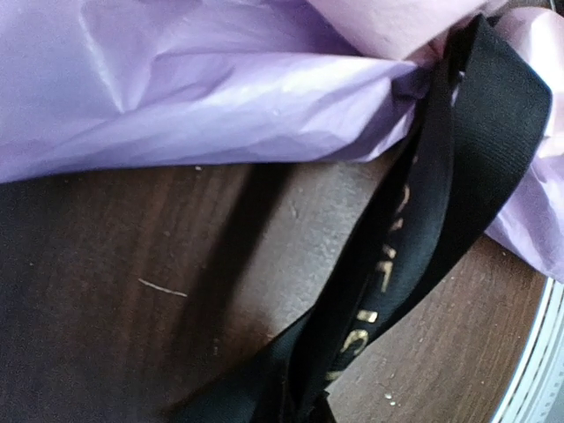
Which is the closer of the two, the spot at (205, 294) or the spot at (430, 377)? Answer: spot at (205, 294)
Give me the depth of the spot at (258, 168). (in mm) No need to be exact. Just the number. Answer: 108
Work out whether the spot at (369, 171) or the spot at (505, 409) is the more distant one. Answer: spot at (505, 409)
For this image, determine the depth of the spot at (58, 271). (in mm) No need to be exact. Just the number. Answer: 87
